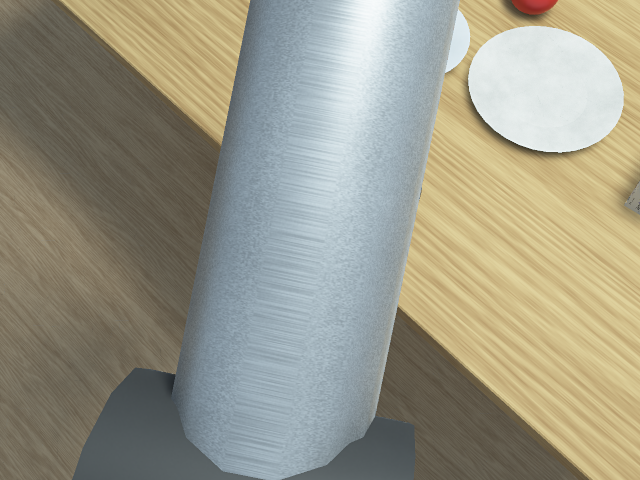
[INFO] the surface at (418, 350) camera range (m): 1.4
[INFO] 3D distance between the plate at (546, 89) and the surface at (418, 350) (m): 0.7
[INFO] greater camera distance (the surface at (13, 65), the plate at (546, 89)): surface at (13, 65)
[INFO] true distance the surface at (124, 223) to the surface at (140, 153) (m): 0.2
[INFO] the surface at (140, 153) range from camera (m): 1.6
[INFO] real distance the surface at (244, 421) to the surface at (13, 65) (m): 1.7
